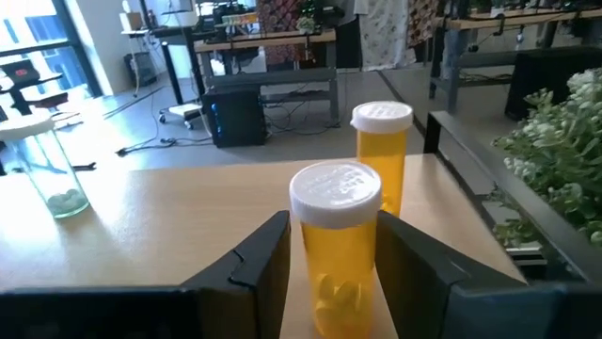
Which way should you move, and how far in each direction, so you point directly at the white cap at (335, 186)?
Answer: Left 2 millimetres, up 18 millimetres
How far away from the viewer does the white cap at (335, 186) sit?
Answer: 92 millimetres
